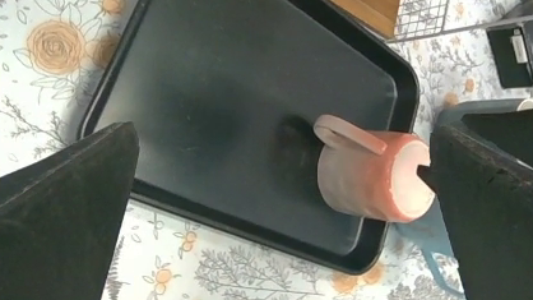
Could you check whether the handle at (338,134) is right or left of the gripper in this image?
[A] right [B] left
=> A
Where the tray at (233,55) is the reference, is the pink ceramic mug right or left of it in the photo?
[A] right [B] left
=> A
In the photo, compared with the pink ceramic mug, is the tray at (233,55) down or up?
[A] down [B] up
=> B
